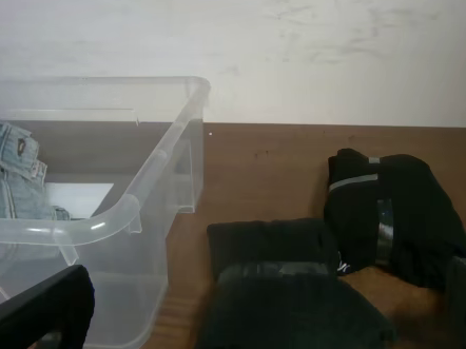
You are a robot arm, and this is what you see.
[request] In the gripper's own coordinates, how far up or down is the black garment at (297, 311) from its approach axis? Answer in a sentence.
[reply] In tool coordinates, the vertical delta from the gripper's pointing axis to the black garment at (297, 311) is 0.126 metres down.
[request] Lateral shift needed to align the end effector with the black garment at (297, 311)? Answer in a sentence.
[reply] The off-center distance of the black garment at (297, 311) from the gripper centerline is 0.030 metres right.
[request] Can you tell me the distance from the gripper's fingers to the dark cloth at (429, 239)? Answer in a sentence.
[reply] Right now, the dark cloth at (429, 239) is 0.251 metres from the gripper tips.
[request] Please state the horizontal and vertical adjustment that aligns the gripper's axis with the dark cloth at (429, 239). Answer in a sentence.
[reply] The sideways and vertical offset from the gripper's axis to the dark cloth at (429, 239) is 0.149 metres right and 0.114 metres down.
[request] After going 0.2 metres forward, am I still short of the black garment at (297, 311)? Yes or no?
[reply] No.
